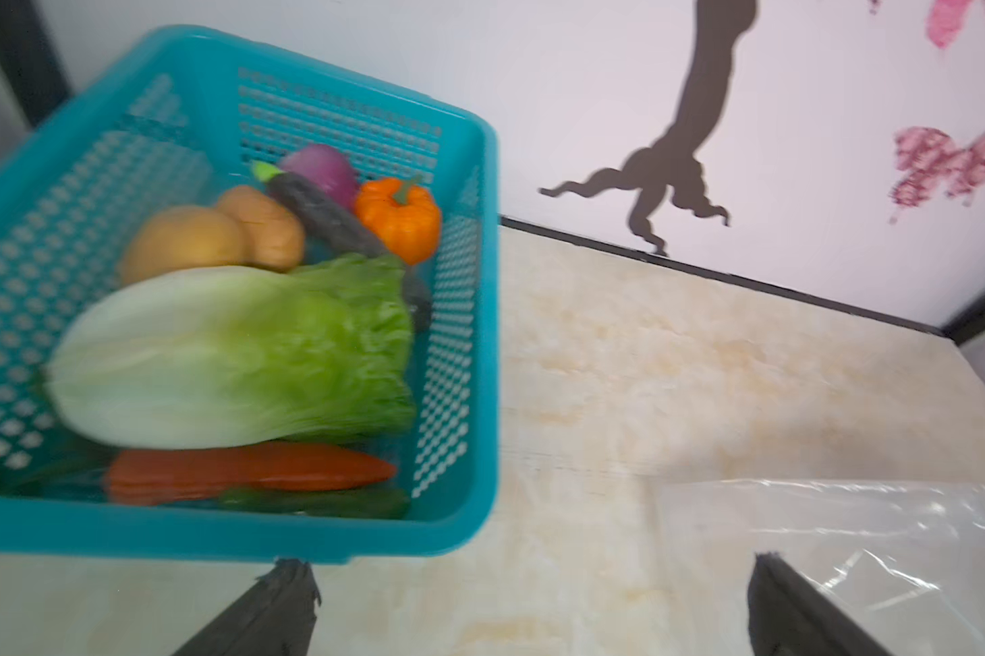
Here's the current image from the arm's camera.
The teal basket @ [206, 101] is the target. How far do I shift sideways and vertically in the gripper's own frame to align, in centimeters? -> In gripper coordinates, pointing the fingers straight at the teal basket @ [206, 101] calls for a shift of 26.1 centimeters left and 7.7 centimeters up.
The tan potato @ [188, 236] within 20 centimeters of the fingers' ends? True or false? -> false
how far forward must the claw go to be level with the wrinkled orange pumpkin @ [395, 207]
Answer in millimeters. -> About 337 millimeters, forward only.
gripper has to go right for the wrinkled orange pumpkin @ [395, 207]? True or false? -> false
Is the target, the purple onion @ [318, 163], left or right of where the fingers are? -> The answer is left.
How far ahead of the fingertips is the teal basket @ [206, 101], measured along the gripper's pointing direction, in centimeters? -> About 35.6 centimeters.
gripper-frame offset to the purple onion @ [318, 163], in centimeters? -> It's 16.5 centimeters left, 3.4 centimeters up and 32.9 centimeters forward in the gripper's frame.
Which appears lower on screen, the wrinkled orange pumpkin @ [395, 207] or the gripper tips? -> The gripper tips are lower in the picture.
